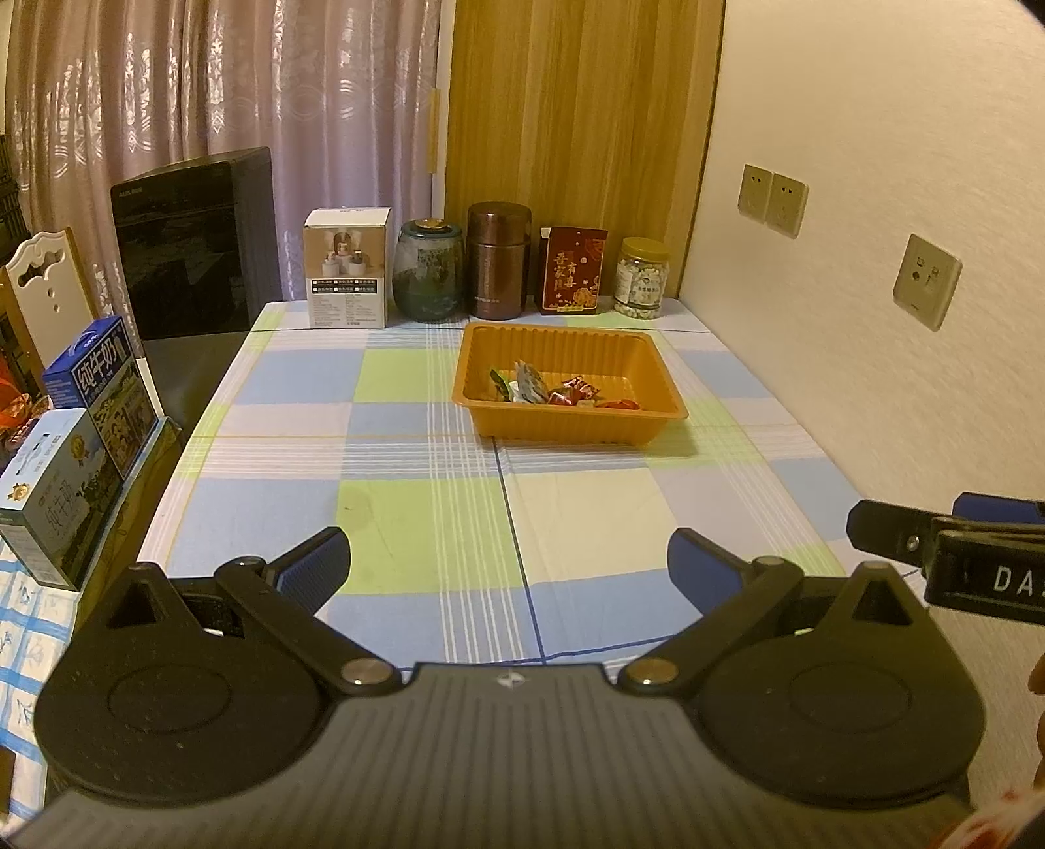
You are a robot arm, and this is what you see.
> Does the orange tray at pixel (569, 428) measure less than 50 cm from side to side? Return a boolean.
true
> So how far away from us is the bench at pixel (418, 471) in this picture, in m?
0.525
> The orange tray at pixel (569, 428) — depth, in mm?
560
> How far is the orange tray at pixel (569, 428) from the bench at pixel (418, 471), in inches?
7.0
